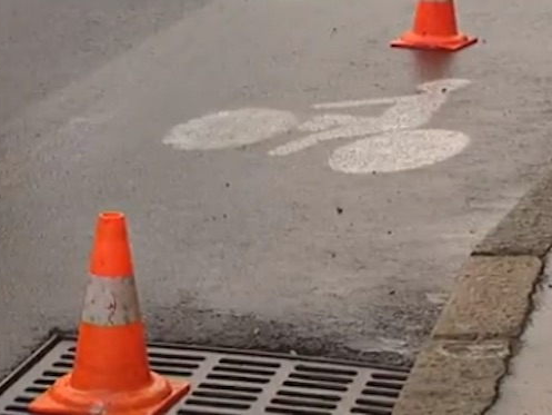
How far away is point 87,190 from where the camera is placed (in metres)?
7.67

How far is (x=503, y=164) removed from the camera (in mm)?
7860

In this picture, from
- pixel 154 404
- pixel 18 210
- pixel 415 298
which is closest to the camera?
pixel 154 404

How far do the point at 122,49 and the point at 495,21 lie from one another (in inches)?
101

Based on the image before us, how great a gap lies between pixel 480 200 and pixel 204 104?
2.47 metres

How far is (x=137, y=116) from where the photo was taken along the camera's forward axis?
9.06 m

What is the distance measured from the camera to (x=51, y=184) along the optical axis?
7.83 meters

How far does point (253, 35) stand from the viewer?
11.3m

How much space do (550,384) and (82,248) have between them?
7.74ft

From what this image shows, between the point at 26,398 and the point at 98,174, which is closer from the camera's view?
the point at 26,398

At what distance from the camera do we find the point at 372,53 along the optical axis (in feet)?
34.7

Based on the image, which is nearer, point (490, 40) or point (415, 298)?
point (415, 298)

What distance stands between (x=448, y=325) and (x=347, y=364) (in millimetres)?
359

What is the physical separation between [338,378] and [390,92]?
13.9 ft

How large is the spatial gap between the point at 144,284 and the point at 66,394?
124 centimetres

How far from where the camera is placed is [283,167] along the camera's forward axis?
26.1ft

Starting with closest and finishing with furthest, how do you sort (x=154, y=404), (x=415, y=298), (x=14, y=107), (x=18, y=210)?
1. (x=154, y=404)
2. (x=415, y=298)
3. (x=18, y=210)
4. (x=14, y=107)

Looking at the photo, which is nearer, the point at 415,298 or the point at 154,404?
the point at 154,404

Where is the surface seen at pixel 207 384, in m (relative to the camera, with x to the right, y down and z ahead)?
(-0.22, 0.55, 5.39)

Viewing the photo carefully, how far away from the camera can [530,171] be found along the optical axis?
7681mm

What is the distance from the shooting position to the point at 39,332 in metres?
5.92

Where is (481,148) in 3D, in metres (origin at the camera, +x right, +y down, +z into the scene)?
(0.98, -0.28, 8.17)

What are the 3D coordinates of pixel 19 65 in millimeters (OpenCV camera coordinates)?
(-1561, -865, 10442)
